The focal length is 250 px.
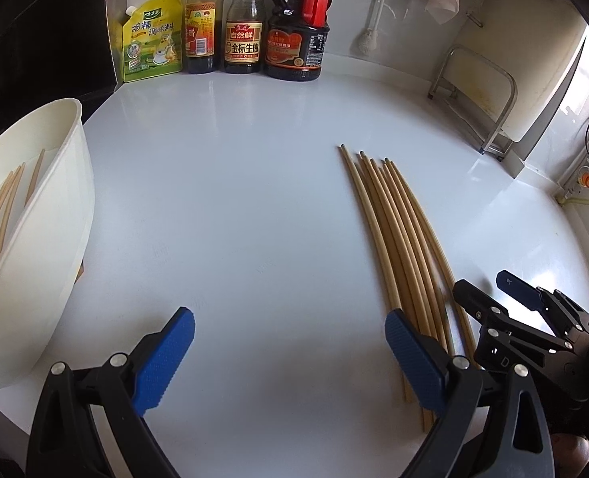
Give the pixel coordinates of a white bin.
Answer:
[31, 254]

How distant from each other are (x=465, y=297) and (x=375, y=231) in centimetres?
8.7

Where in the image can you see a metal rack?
(479,98)

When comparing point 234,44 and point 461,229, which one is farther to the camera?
point 234,44

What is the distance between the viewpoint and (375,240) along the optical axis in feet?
0.589

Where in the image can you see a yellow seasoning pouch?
(151, 38)

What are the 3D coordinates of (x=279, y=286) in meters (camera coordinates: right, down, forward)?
(-0.009, 0.030, 0.151)

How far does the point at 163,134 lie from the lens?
0.225 meters

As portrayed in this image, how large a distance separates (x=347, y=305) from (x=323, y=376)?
0.047 metres

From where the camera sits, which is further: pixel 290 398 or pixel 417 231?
pixel 417 231

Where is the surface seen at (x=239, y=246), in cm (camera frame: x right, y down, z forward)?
(-3.7, 0.5, 16.3)

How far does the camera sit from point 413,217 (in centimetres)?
19.9

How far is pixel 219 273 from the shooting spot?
0.491 feet

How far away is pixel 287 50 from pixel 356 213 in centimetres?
29.5

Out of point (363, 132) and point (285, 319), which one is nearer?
point (285, 319)

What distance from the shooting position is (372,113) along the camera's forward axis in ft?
1.033

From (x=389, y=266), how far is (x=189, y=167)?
0.608 ft

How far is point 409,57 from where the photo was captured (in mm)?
376

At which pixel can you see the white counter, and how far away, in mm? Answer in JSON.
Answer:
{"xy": [231, 198], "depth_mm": 185}

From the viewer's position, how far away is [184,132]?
0.230 meters

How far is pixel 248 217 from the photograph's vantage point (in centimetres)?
17.7
